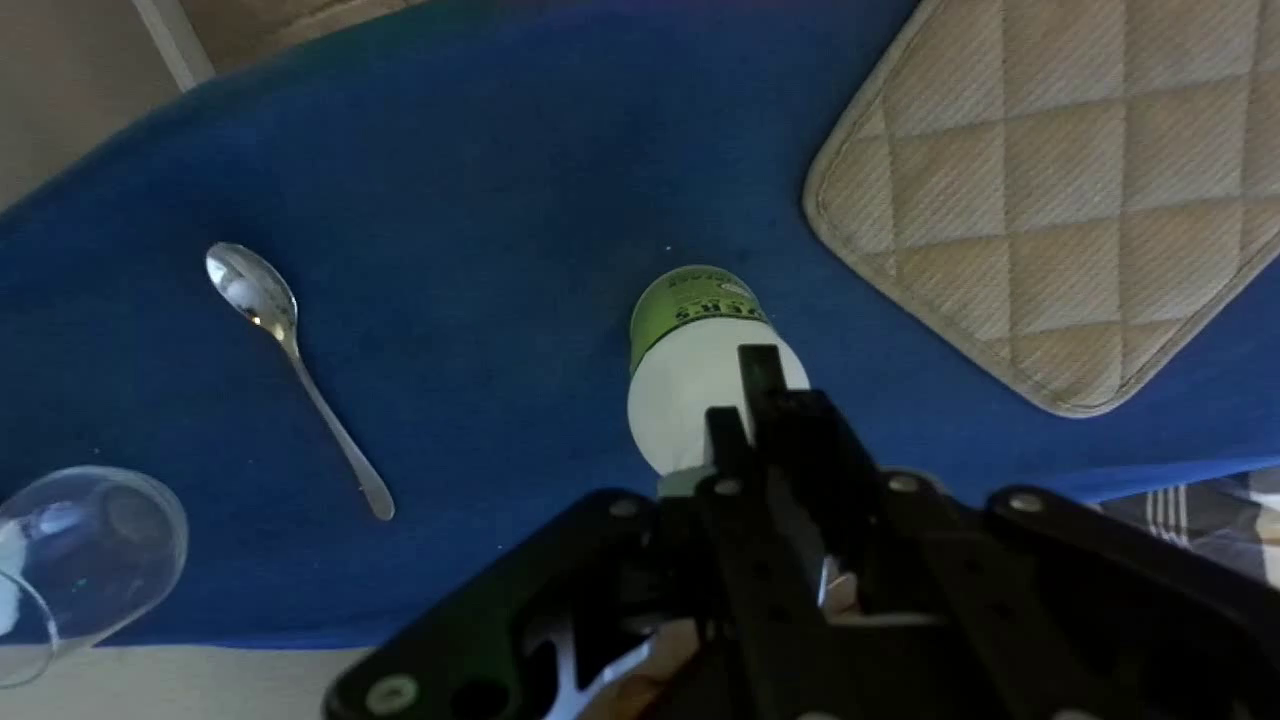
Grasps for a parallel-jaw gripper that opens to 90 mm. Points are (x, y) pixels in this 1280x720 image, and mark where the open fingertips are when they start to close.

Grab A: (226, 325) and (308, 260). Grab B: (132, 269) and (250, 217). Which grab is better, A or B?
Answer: A

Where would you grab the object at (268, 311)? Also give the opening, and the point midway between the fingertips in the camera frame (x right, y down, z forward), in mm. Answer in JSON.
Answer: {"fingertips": [[233, 318], [295, 260]], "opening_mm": 50, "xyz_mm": [-199, -40, 384]}

